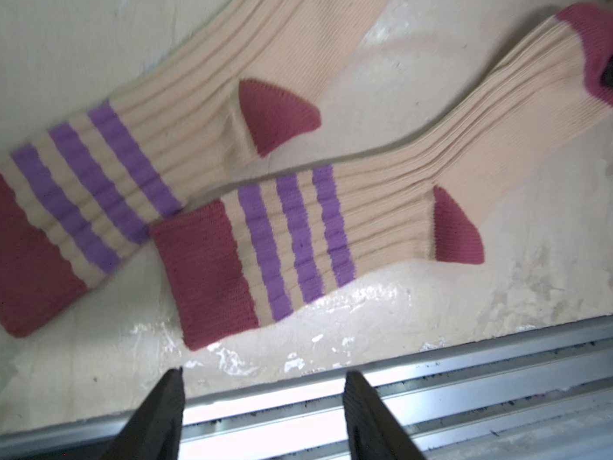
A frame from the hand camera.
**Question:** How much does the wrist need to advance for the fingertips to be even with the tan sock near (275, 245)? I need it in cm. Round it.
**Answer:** 9 cm

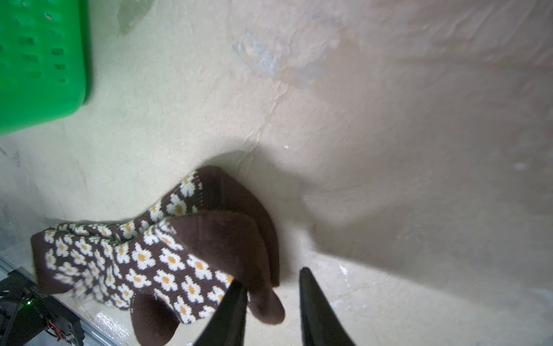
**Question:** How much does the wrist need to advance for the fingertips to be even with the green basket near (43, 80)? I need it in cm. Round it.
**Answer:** 5 cm

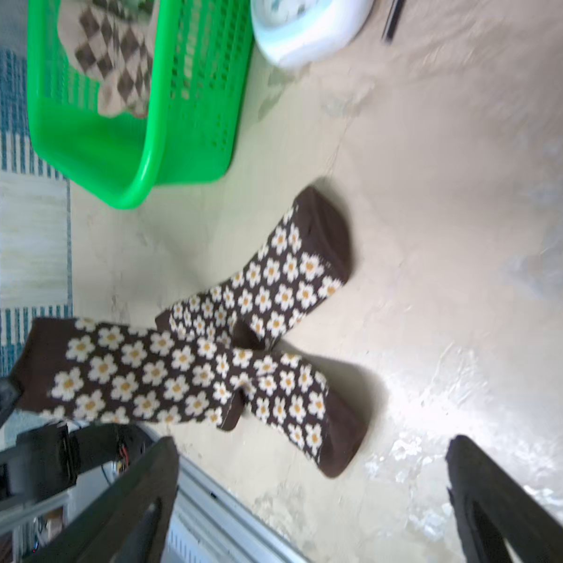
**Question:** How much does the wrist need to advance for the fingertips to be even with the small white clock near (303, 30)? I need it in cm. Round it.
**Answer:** 20 cm

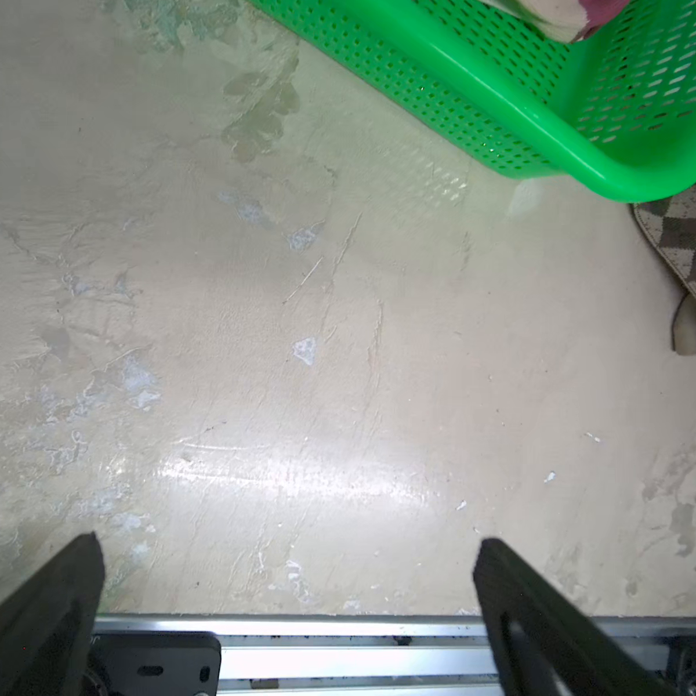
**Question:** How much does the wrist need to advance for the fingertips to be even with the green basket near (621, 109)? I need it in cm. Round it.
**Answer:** 22 cm

